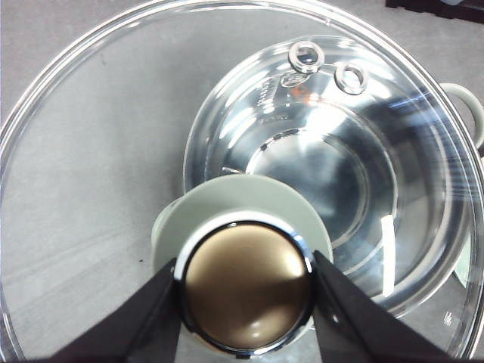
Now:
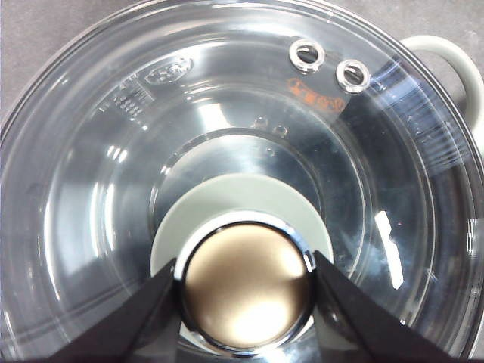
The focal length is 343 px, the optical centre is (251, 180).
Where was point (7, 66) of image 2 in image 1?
[163, 65]
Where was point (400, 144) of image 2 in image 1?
[434, 143]
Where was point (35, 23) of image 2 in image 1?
[189, 43]
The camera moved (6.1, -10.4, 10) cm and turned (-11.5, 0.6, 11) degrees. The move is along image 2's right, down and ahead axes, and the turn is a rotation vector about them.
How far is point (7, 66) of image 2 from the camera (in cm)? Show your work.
Match in image 1: (163, 65)
Lens distortion: small
Corrected for the turn = (163, 65) rotated by (11.5, -0.6, -11) degrees = (122, 4)
Shift in x = 122 − 7 = 115 px
Pixels from centre = 122 − 251 = -129 px
Depth = (focal length × move right − pixels from centre × move ahead) / shift = (343 × 6.1 − (-129) × 10) / 115 = (2092.3 − (-1290)) / 115 = 3382.3 / 115 = 29.4 cm
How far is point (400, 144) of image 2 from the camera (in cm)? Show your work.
Match in image 1: (434, 143)
Lens distortion: small
Corrected for the turn = (434, 143) rotated by (11.5, -0.6, -11) degrees = (421, 35)
Shift in y = 35 − 144 = -109 px
Pixels from centre = 35 − 180 = -145 px
Depth = (focal length × move down − pixels from centre × move ahead) / shift = (343 × (-10.4) − (-145) × 10) / (-109) = (-3567.2 − (-1450)) / (-109) = -2117.2 / (-109) = 19.4 cm
